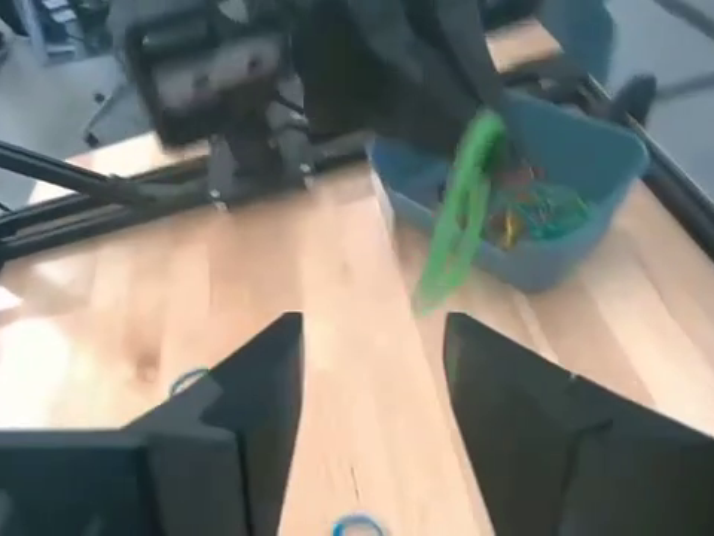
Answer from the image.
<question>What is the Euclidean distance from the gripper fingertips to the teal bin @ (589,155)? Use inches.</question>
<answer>The separation between the fingertips and the teal bin @ (589,155) measures 15.6 inches.</answer>
